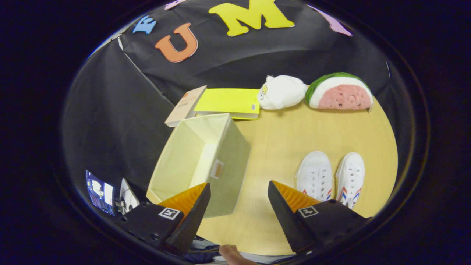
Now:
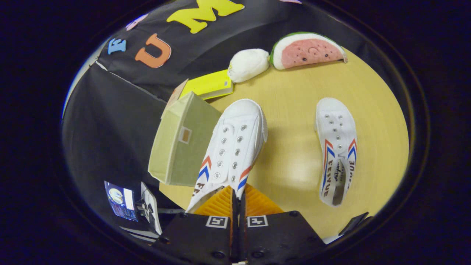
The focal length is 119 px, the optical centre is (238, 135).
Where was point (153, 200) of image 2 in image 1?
[136, 203]
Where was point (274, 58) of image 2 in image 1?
[313, 96]
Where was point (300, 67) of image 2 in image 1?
[331, 110]
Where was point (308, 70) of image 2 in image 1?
[336, 114]
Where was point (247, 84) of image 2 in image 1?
[275, 113]
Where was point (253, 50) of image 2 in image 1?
[293, 80]
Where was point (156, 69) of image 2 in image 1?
[172, 63]
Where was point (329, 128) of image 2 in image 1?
[349, 178]
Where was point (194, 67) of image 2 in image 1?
[215, 75]
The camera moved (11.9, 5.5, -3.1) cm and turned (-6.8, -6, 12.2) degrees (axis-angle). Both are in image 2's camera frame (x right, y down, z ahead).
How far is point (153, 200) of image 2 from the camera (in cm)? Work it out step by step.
In image 1: (136, 203)
Lens distortion: too large to triangulate
Depth by eye: about 56.4 cm
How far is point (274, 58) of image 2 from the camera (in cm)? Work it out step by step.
In image 1: (313, 96)
Lens distortion: too large to triangulate
Depth by eye: about 29.8 cm
